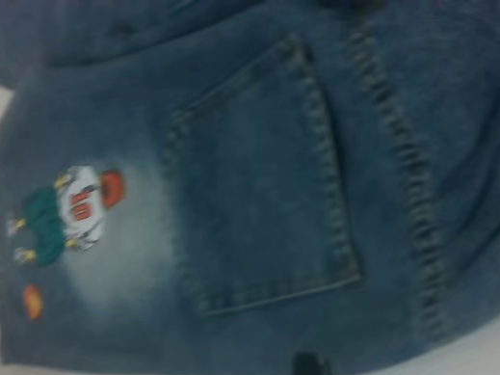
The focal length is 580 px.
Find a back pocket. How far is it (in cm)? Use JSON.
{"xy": [263, 235], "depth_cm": 31.4}
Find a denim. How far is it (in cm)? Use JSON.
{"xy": [307, 175], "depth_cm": 29.0}
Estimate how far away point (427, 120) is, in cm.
24.6
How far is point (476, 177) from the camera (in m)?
0.24
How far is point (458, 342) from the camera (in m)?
0.26
